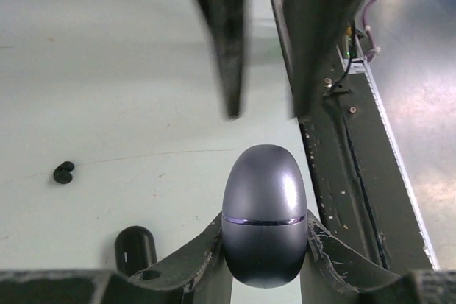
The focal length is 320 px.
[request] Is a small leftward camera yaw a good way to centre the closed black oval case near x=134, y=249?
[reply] yes
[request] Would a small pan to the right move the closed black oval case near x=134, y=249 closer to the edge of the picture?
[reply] yes
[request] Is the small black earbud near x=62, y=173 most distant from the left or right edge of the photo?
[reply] right
